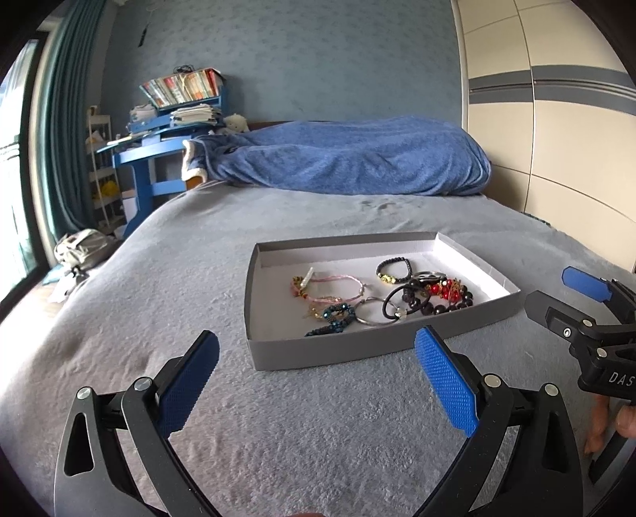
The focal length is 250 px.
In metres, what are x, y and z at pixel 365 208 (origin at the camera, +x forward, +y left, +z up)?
(0.637, -0.125, 0.147)

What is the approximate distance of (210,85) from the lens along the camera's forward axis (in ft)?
3.893

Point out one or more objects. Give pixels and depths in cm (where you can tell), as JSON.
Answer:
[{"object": "pink cord bracelet", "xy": [338, 284]}, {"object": "wardrobe", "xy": [557, 139]}, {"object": "dark bead bracelet", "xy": [394, 271]}, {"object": "metal ring", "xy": [372, 312]}, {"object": "blue blanket", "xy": [350, 159], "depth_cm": 92.3}, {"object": "shallow grey tray", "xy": [274, 360], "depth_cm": 17.1}]

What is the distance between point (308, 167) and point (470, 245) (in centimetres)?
70.8

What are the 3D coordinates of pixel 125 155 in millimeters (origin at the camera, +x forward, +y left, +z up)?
(1075, 1222, 683)

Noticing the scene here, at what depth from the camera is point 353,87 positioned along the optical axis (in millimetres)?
1432

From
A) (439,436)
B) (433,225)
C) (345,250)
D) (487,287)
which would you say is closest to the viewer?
(439,436)

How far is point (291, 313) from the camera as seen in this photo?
0.246 meters

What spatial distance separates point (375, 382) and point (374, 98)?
188.9cm

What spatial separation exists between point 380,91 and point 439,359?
1.943m

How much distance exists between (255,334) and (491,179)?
1.926m

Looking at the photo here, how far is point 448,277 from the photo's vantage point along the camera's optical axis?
0.305m

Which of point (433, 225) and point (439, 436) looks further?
point (433, 225)

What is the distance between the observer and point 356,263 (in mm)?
344

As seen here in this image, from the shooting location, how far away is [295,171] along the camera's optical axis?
0.933 metres

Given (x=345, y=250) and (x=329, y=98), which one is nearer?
(x=345, y=250)

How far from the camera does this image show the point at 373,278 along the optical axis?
1.015ft

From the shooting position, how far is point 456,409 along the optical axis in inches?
2.51
